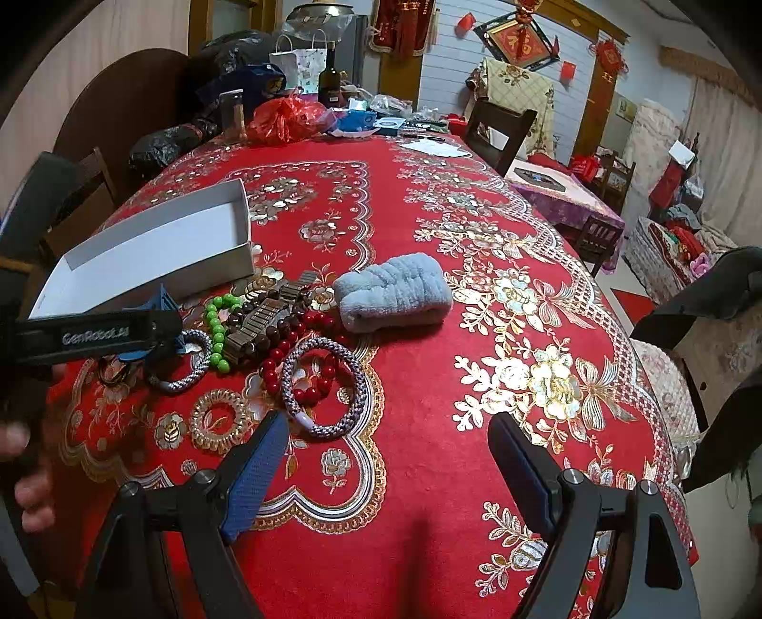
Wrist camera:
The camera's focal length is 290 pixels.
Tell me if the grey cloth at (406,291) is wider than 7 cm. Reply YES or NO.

NO.

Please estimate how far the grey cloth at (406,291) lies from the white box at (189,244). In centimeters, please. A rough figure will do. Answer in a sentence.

From the grey cloth at (406,291) to the white box at (189,244) it is 28 cm.

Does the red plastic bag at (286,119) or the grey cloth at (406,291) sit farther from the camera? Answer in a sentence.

Ranking the red plastic bag at (286,119) and the grey cloth at (406,291) by depth, the farther comes out as the red plastic bag.

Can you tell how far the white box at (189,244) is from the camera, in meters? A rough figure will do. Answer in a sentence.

The estimated depth of the white box at (189,244) from the camera is 0.29 m.

